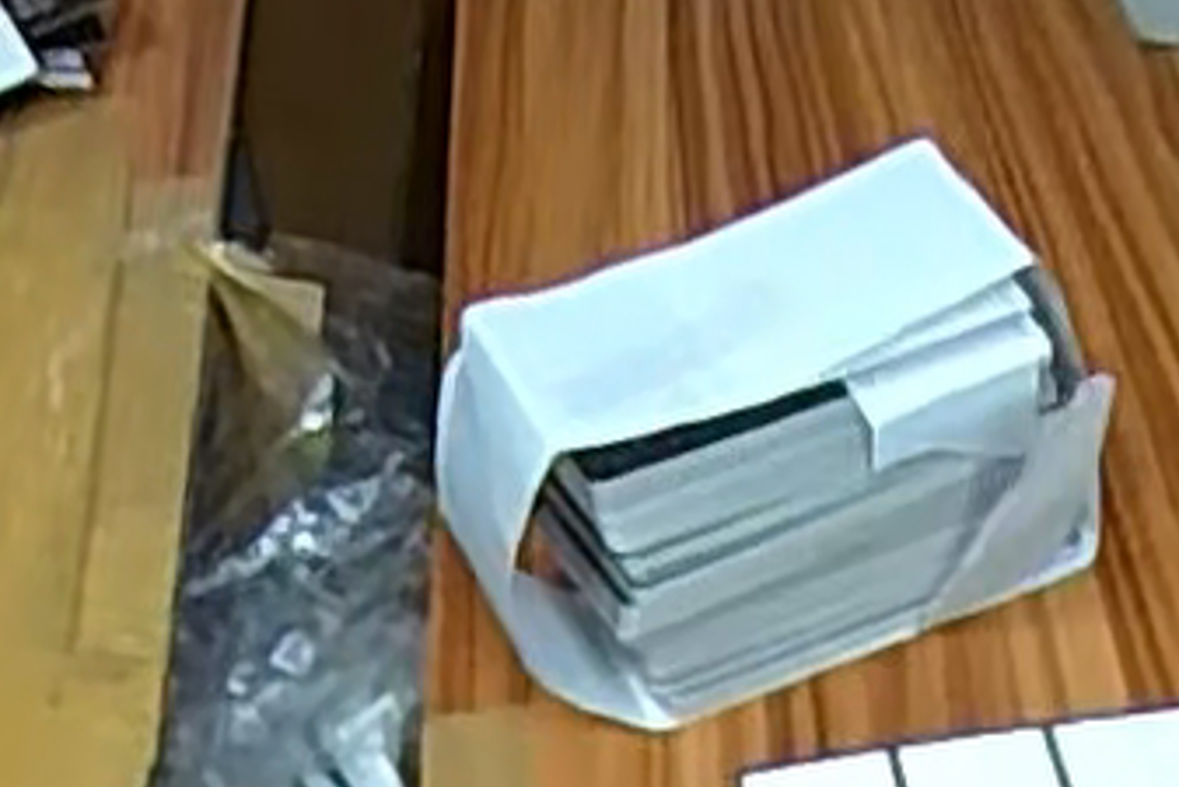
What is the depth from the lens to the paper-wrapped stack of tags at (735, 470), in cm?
53.1
